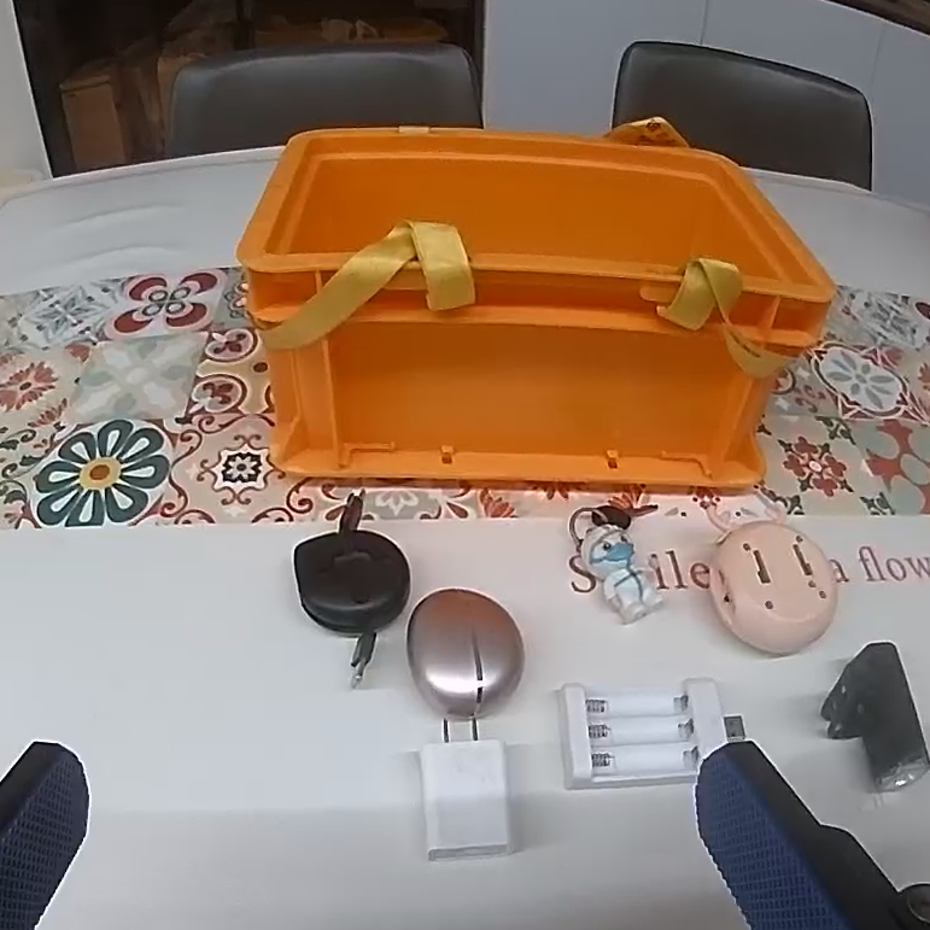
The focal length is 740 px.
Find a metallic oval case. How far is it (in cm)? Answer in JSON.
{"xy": [465, 651], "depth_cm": 32.1}
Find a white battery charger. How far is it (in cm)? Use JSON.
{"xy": [643, 730], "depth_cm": 31.7}
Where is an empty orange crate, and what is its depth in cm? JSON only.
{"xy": [510, 311], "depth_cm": 33.2}
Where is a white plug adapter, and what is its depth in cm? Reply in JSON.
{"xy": [468, 794], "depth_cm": 28.6}
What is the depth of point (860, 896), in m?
0.068
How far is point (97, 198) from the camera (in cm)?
73.1
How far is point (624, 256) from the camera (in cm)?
47.5
